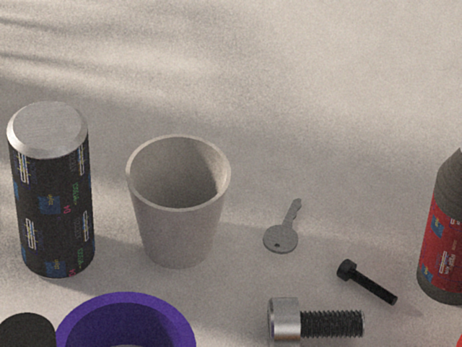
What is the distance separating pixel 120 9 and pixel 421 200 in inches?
12.66

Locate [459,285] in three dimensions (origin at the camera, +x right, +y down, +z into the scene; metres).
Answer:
(0.160, 0.078, 0.966)

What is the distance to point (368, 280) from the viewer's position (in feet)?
3.221

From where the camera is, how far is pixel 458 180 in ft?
2.967

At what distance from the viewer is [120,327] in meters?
0.935

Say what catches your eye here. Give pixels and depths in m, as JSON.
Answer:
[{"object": "bolt", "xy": [308, 323], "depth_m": 0.935}, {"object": "cup", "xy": [177, 185], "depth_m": 1.009}]

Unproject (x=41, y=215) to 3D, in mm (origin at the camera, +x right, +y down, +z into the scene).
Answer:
(-128, 29, 931)

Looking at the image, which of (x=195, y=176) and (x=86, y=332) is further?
(x=195, y=176)

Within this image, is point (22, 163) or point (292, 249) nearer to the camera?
point (22, 163)

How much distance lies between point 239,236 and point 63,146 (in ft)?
0.602

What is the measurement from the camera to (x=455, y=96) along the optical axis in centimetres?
112.9

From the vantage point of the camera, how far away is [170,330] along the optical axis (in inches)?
36.04

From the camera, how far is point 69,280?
38.86 inches

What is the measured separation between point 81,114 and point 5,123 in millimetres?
192

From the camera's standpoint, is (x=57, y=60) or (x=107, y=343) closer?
(x=107, y=343)

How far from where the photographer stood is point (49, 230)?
0.942 m

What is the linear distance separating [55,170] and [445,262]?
0.904ft

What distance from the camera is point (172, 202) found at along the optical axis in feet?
3.342
